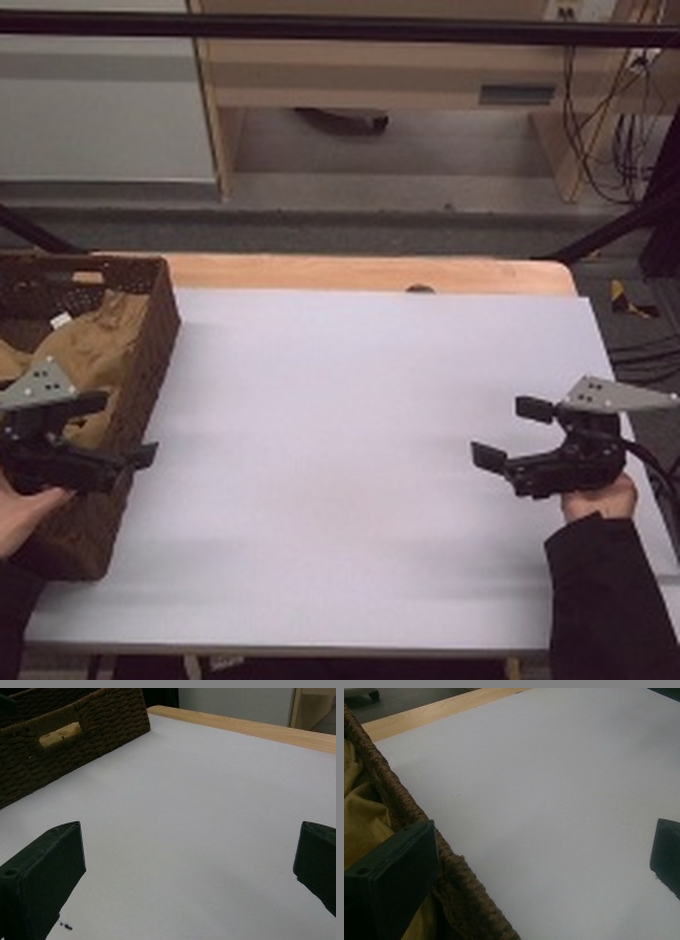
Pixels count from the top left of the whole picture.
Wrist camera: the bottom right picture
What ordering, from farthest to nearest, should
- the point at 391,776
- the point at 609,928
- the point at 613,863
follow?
the point at 613,863, the point at 609,928, the point at 391,776

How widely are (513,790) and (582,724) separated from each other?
0.713 ft

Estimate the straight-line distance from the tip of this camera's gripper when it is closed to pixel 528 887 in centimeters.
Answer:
12.4

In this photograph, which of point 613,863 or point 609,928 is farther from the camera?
point 613,863

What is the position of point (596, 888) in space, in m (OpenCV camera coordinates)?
(0.084, 0.073, 0.222)

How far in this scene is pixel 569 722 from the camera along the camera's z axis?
16.34 inches

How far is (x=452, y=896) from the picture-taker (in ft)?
0.41

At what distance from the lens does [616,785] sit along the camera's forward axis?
1.039ft

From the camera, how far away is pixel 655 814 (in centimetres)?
28.6

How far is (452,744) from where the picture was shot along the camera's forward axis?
354mm

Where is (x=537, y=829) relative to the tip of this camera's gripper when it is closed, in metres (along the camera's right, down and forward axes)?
(0.016, 0.010, 0.150)

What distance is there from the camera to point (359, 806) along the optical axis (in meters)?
0.19

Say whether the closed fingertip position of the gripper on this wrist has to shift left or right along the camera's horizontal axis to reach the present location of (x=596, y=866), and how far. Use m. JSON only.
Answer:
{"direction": "right", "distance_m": 0.075}

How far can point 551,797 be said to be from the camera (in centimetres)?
29.5

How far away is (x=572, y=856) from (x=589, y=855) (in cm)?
1.9

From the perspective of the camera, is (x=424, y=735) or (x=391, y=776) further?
(x=424, y=735)

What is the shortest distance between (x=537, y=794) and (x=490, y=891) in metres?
0.14

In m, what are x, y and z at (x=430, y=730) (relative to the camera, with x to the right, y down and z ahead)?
(-0.132, -0.136, 0.375)

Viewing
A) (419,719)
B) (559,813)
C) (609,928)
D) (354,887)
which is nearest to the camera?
(354,887)

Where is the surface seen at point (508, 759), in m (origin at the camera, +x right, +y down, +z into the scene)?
(-0.005, -0.080, 0.338)

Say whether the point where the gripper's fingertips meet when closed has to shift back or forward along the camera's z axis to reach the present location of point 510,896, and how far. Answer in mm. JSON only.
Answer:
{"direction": "forward", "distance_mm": 100}

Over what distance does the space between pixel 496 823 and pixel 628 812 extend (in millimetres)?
168

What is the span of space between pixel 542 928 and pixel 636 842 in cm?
14.8

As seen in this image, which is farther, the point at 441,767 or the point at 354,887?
the point at 441,767

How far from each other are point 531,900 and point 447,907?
0.09 meters

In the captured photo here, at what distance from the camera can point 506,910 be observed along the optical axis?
20.6cm

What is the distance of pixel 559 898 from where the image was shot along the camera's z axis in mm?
214
